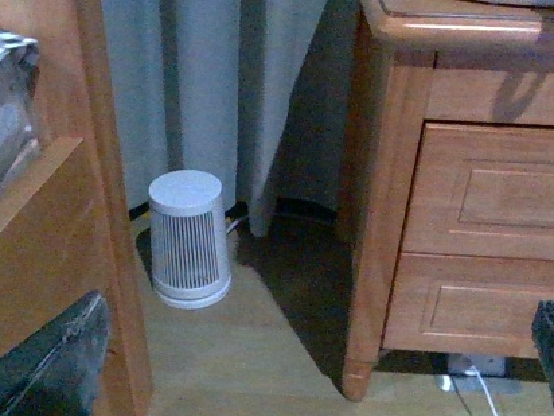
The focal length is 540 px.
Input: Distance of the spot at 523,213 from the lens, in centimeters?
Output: 50.9 cm.
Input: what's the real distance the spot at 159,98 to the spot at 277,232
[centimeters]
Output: 33.2 cm.
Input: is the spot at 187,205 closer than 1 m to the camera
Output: Yes.
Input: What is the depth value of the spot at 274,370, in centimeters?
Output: 75.6 cm.
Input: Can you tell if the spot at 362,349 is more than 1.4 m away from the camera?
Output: No.
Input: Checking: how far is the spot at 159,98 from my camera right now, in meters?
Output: 0.907 m.
